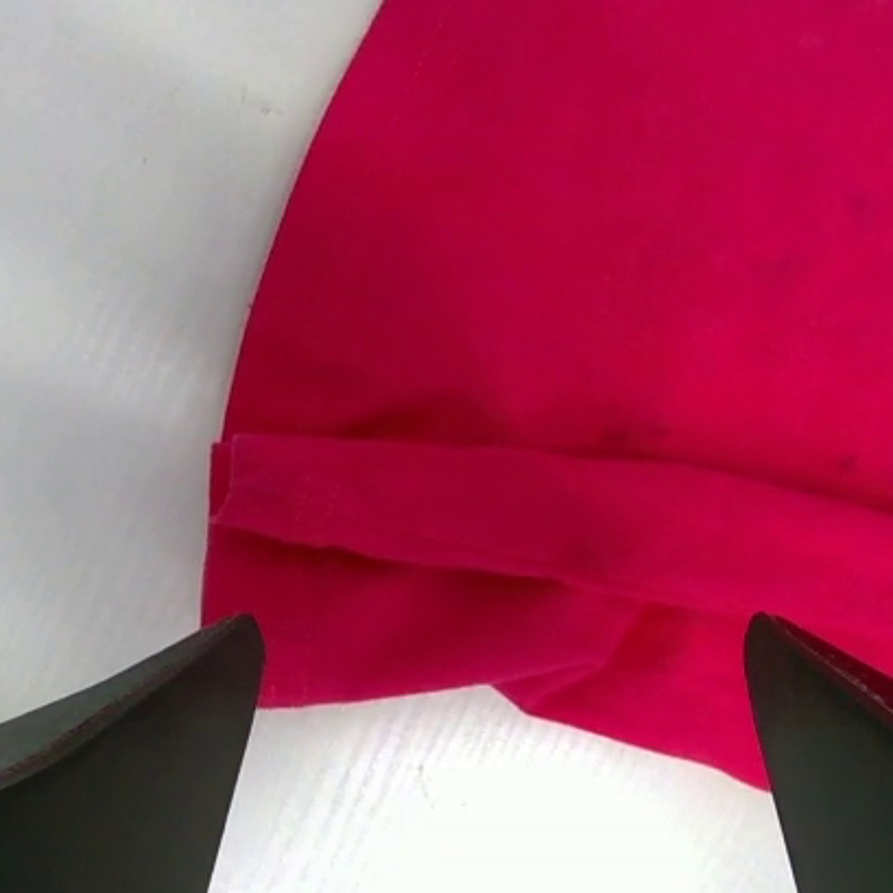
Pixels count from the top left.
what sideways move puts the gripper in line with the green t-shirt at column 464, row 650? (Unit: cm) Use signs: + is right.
No green t-shirt in view.

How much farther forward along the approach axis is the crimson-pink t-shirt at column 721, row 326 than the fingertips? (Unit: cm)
9.1

